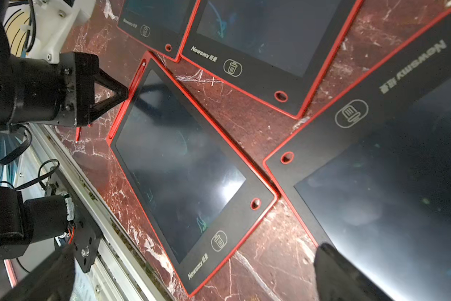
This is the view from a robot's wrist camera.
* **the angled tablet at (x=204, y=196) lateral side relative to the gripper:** Right.
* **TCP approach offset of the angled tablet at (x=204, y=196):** 12.0 centimetres.
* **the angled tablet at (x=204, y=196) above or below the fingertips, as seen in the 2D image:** Above.
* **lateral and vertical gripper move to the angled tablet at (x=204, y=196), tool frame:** Right 1.0 centimetres, then down 8.5 centimetres.
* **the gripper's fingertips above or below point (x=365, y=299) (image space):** Above.
